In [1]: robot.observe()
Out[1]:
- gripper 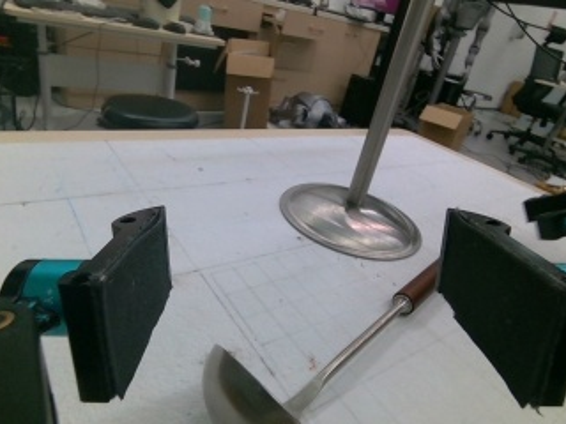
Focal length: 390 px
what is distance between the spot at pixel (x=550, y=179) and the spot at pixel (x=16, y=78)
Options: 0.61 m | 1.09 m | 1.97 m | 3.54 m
3.54 m
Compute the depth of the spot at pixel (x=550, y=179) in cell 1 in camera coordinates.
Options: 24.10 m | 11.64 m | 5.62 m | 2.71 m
2.71 m
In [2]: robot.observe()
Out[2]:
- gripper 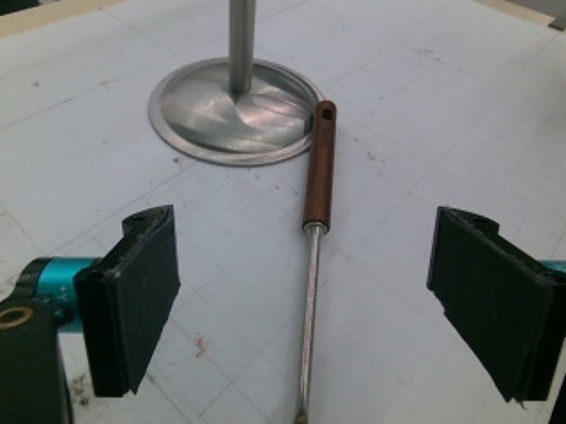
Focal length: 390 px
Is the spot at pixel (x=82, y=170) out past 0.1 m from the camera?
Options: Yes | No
Yes
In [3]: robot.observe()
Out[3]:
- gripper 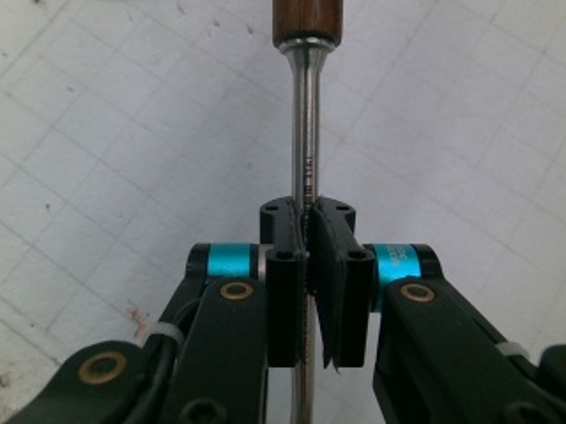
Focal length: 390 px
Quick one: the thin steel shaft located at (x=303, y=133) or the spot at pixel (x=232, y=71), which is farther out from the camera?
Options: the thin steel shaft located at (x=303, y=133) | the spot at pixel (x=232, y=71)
the spot at pixel (x=232, y=71)
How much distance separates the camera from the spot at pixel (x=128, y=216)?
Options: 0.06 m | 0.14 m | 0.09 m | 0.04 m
0.14 m
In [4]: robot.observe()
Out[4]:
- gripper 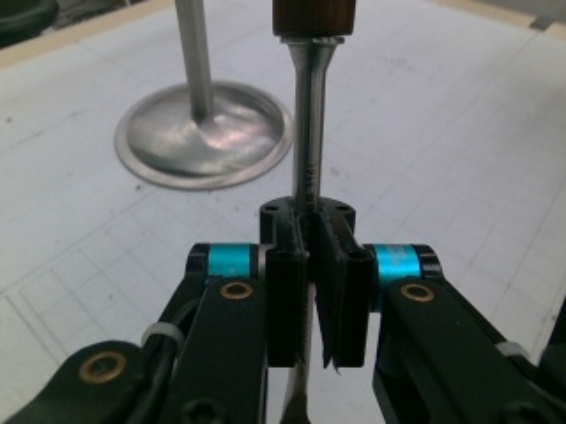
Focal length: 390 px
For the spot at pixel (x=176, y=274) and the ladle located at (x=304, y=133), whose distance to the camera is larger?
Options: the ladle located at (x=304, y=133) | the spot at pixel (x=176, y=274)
the spot at pixel (x=176, y=274)
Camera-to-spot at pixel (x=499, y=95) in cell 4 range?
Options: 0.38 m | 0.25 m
0.38 m
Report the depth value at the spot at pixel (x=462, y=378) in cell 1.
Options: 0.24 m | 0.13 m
0.24 m
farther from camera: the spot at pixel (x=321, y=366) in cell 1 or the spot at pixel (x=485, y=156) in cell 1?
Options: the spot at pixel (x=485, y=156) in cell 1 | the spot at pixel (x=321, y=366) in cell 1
the spot at pixel (x=485, y=156) in cell 1
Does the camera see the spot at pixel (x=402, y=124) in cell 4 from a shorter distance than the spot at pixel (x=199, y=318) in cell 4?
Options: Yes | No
No
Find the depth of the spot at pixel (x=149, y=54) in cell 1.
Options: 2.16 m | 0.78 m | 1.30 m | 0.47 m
2.16 m
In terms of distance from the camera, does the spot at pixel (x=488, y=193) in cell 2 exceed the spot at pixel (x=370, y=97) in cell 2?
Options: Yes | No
No
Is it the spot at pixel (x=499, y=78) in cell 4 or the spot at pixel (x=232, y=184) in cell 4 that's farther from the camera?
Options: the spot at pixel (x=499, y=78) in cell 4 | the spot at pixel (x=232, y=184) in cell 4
the spot at pixel (x=499, y=78) in cell 4
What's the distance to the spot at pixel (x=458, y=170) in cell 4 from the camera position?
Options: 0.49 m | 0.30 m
0.30 m
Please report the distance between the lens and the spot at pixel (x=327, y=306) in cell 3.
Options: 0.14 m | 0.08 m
0.08 m
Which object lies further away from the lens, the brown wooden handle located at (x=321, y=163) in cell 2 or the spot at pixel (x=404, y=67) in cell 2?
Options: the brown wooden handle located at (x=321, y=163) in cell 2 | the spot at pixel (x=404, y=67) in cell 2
the spot at pixel (x=404, y=67) in cell 2
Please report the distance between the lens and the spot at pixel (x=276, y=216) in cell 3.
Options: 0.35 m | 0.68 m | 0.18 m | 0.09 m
0.09 m
